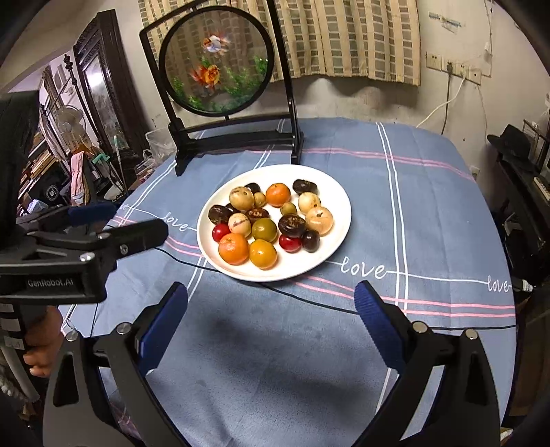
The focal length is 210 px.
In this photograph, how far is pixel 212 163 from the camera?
54.8cm

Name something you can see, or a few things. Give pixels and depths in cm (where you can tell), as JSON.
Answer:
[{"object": "white plate", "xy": [335, 237], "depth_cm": 29.9}, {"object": "black stand", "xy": [216, 65], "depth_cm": 37.5}, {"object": "thin black cable", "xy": [308, 301]}]

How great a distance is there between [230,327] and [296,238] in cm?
15.5

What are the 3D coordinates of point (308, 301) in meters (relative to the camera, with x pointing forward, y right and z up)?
(0.261, 0.047, -0.100)

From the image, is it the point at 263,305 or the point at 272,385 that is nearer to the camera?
the point at 272,385

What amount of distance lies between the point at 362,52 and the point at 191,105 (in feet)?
2.553

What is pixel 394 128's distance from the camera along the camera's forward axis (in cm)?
48.8

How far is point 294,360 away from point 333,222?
0.696 feet

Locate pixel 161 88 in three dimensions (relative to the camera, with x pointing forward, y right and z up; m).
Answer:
(0.427, -0.304, 0.370)

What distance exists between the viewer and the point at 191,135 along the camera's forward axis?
0.695m

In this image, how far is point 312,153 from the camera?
1.594 ft

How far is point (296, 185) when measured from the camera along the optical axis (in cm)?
36.6

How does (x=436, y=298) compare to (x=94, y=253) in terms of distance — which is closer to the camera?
(x=94, y=253)

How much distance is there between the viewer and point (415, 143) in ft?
1.392

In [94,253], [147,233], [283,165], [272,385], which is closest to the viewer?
[94,253]

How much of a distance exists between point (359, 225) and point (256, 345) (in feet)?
0.775

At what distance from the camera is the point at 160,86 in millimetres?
421

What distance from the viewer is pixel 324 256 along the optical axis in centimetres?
26.4
